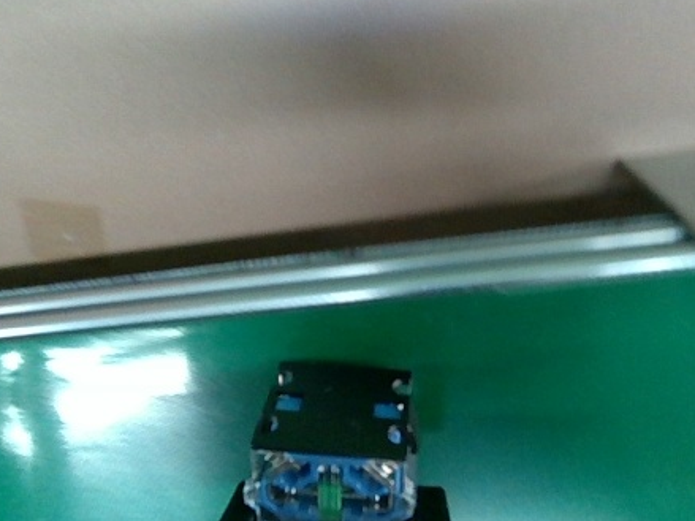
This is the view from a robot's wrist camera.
distance camera to the spot at (60,60):
19.8 cm.
camera-to-spot at (132,182) distance:
21.3 cm.
the spot at (616,366) z-depth:
13.9 cm.
3D distance between the spot at (456,461) and the spot at (105,319):
9.7 cm.
